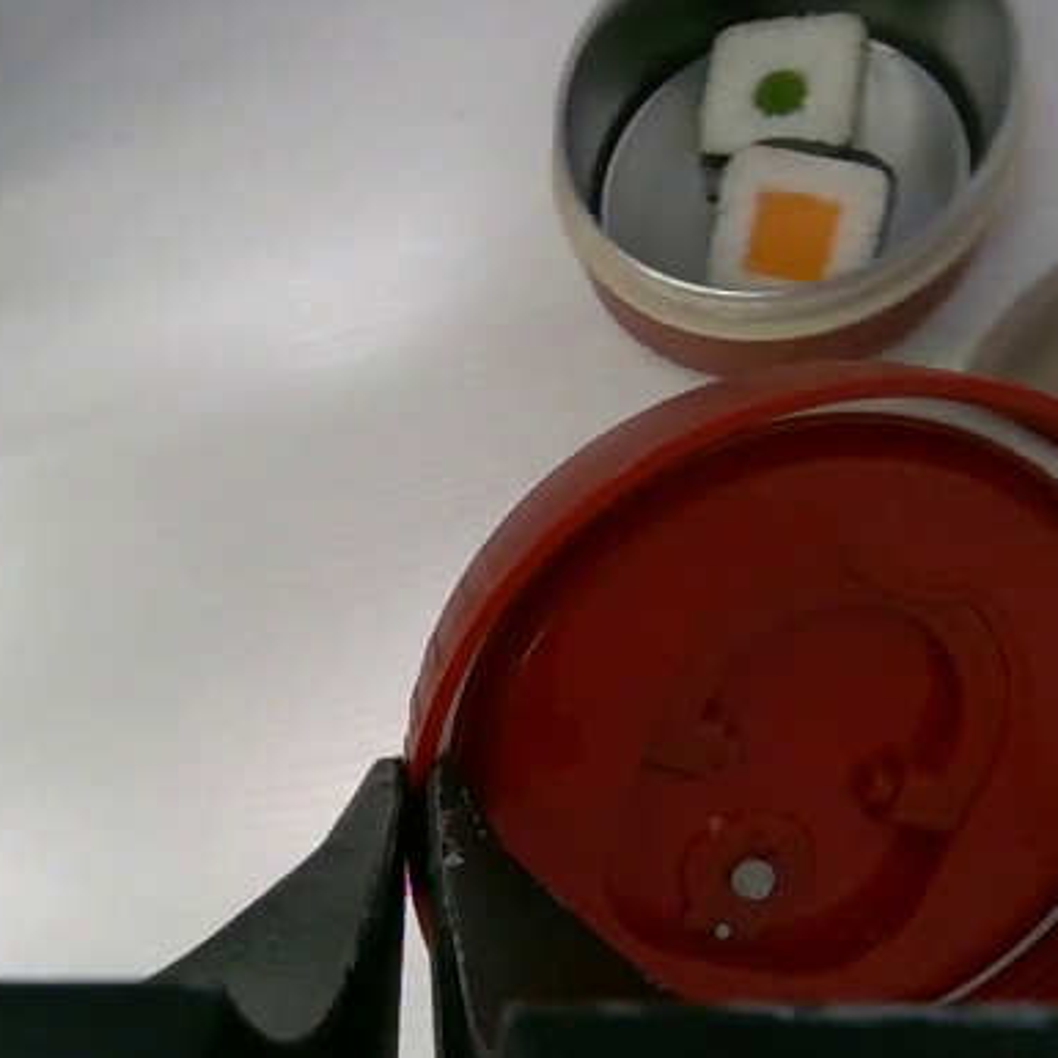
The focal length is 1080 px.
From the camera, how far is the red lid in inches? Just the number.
5.9
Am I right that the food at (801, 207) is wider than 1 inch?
yep
